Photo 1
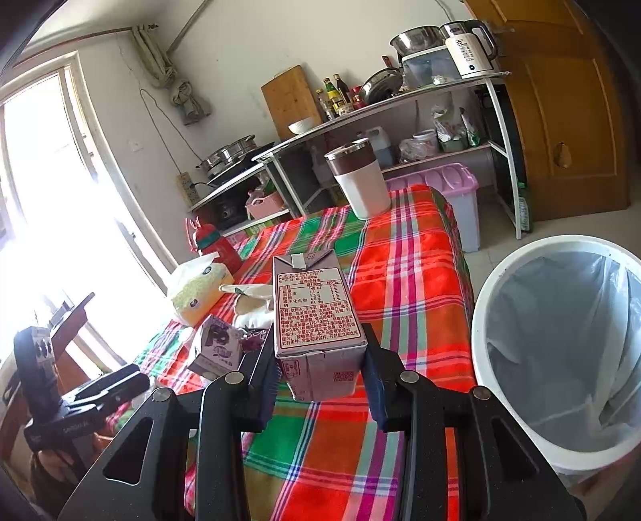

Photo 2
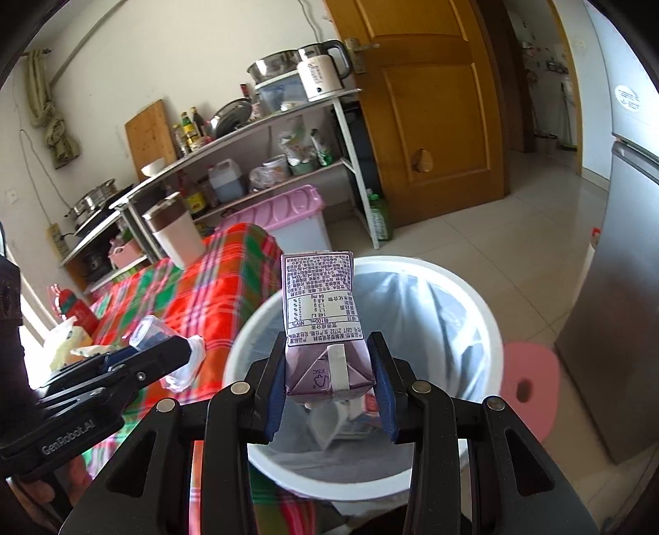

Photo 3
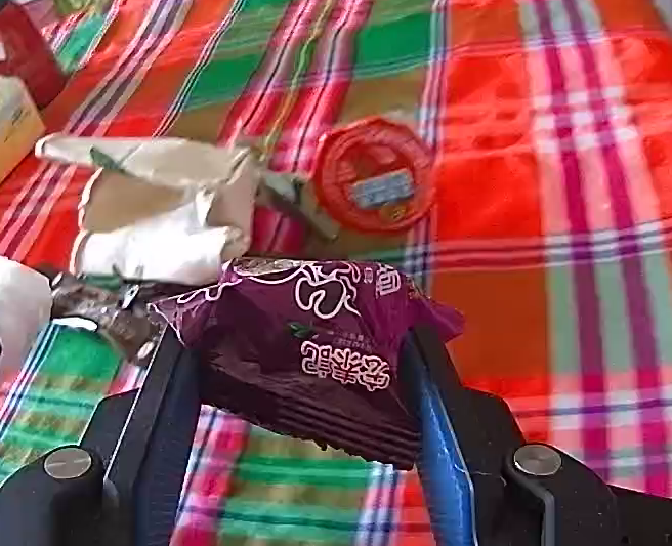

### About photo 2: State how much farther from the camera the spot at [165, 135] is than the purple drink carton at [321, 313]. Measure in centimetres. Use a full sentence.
Relative to the camera, the spot at [165, 135] is deeper than the purple drink carton at [321, 313] by 90.8 cm.

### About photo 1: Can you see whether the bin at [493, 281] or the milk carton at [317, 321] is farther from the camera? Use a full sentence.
Looking at the bin at [493, 281] and the milk carton at [317, 321], the one further back is the bin.

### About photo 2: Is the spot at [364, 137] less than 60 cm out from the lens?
No

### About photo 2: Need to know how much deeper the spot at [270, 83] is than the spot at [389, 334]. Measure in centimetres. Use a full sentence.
From the viewpoint, the spot at [270, 83] is farther than the spot at [389, 334] by approximately 55.9 cm.

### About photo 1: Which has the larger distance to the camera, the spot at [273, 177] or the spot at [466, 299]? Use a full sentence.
Comparing how far the spot at [273, 177] and the spot at [466, 299] are from the camera, the farther is the spot at [273, 177].

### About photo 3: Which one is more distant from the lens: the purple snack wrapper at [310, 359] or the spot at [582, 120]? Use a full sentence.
Of the purple snack wrapper at [310, 359] and the spot at [582, 120], the camera is farther from the spot at [582, 120].

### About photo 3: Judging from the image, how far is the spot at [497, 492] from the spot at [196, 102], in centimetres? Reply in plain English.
Straight-line distance, the spot at [497, 492] to the spot at [196, 102]: 32.4 cm.

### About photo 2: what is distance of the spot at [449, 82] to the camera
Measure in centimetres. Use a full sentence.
The spot at [449, 82] is at a depth of 81.9 cm.

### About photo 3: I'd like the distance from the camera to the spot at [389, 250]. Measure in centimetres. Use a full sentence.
The spot at [389, 250] lies at roughly 23.4 cm from the camera.

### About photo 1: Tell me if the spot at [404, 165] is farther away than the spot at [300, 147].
No

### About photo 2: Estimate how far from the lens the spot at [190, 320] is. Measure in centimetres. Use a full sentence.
From the lens, the spot at [190, 320] is about 30.2 cm away.

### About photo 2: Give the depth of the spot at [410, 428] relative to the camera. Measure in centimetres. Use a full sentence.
From where the picture was taken, the spot at [410, 428] is about 6.4 cm away.

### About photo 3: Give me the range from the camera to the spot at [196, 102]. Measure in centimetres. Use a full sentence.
The z-distance from the camera to the spot at [196, 102] is 35.7 cm.

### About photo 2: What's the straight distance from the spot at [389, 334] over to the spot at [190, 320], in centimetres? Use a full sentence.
The distance of the spot at [389, 334] from the spot at [190, 320] is about 26.0 cm.

